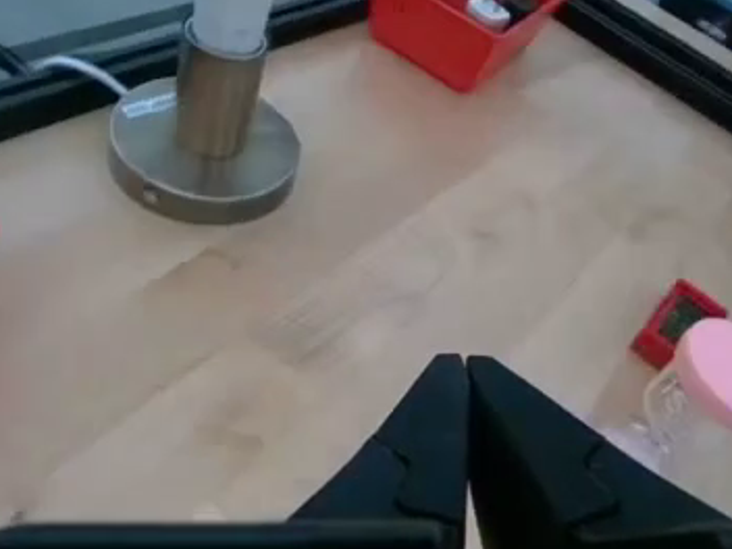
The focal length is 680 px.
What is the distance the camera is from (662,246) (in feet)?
1.42

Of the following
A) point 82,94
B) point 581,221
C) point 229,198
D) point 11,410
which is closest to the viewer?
point 11,410

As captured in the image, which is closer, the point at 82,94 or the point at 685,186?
the point at 82,94

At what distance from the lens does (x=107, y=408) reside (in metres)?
0.26

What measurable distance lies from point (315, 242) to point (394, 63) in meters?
0.20

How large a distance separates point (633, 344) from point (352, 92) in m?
0.24

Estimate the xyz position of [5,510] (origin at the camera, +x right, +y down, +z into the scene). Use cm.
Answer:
(-12.0, 7.9, 23.1)

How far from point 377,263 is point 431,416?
272mm

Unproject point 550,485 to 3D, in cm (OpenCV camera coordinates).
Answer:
(1.8, 2.0, 6.5)

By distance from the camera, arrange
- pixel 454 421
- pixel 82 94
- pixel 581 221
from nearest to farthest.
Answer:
pixel 454 421, pixel 82 94, pixel 581 221

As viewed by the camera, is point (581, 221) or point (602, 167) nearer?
point (581, 221)

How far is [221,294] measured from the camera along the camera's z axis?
31.3 centimetres

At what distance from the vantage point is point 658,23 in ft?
2.13

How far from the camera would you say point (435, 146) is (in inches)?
17.19

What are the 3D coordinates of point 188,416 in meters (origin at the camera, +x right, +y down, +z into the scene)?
(-0.070, 0.056, 0.270)

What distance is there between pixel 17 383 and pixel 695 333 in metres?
0.25

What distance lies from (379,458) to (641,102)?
0.56 meters

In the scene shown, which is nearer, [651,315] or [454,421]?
[454,421]

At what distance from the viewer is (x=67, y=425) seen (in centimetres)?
25.5

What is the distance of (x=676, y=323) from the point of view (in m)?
0.37

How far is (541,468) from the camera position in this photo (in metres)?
0.07

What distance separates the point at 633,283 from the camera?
0.40 metres

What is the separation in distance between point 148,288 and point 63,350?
0.05 m
